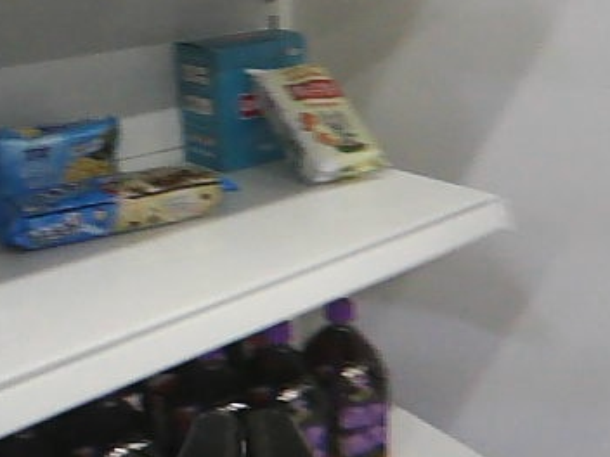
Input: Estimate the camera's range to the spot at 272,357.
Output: 0.950 m
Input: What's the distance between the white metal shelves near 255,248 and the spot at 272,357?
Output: 0.243 m
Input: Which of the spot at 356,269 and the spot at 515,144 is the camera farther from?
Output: The spot at 515,144
